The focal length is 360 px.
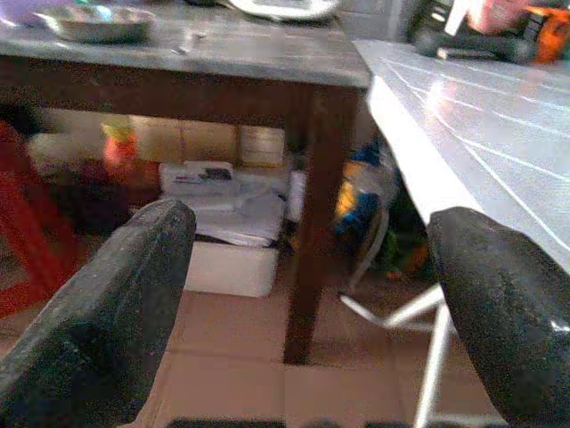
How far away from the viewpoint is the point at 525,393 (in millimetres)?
64

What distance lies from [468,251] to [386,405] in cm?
90.8

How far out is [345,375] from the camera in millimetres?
901

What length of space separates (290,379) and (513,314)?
91.1cm

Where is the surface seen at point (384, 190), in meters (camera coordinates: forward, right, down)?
(0.904, 0.248, -0.045)

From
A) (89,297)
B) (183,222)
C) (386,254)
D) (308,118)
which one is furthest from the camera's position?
(386,254)

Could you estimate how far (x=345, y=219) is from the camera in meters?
0.991

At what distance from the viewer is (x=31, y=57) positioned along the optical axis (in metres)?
0.510

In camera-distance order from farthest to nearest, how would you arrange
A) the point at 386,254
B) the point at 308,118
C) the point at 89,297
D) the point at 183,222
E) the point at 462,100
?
the point at 386,254, the point at 308,118, the point at 462,100, the point at 183,222, the point at 89,297

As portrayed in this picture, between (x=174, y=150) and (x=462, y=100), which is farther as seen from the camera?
(x=174, y=150)

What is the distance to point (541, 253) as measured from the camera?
7.2 cm

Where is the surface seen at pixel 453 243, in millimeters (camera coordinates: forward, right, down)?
(88, 41, 9)

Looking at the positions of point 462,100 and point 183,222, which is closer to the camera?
point 183,222

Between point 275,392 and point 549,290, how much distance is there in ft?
2.953

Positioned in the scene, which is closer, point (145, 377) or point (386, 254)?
point (145, 377)

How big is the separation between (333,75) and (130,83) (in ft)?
0.962

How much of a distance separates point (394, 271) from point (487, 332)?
3.577ft

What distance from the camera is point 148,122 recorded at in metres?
1.043

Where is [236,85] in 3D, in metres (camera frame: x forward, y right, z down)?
(0.504, -0.067, -0.171)

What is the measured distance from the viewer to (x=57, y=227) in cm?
99.5

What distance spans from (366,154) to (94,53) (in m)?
0.696

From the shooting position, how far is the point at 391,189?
0.906 meters

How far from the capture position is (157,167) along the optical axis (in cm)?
116.8
